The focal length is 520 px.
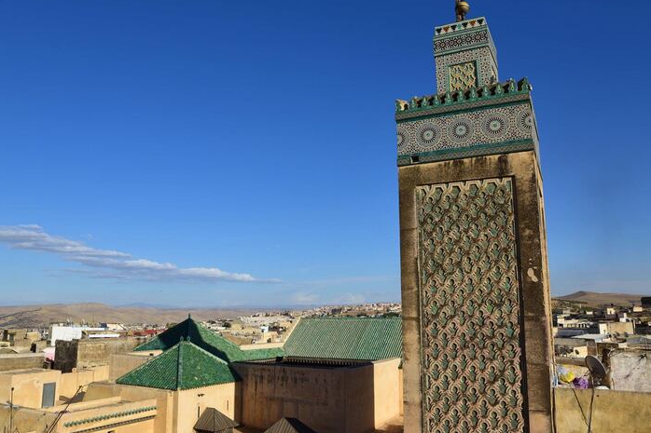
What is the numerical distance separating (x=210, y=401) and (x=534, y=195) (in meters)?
12.1

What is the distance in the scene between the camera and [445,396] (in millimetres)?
9097

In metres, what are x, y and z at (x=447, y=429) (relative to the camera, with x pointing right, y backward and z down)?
(2.09, -9.00, 3.66)

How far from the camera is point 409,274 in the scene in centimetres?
974

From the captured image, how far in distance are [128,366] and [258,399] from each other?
6759 millimetres

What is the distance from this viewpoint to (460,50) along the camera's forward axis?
10.7m

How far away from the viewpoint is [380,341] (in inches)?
865

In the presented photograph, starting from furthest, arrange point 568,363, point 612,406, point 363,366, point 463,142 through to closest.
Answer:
1. point 363,366
2. point 568,363
3. point 463,142
4. point 612,406

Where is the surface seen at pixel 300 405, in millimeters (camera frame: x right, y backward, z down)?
(-769, -16383, 5902)

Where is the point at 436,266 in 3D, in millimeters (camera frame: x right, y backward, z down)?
(2037, -9534, 918)

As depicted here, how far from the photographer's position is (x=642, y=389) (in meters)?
10.1

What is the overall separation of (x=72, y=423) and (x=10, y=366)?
13.1 meters

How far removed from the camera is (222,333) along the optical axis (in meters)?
35.1

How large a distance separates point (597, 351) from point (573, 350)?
205cm

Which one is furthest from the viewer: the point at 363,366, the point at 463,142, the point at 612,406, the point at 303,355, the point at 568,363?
the point at 303,355

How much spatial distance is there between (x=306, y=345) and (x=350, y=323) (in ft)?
7.31

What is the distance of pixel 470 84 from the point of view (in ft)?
34.2

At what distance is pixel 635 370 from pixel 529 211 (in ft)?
13.6

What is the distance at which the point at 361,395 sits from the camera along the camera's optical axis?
54.6 feet

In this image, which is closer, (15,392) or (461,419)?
(461,419)

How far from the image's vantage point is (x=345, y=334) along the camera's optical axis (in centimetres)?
2323

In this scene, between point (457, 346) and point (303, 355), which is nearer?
point (457, 346)

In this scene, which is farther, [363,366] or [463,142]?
[363,366]
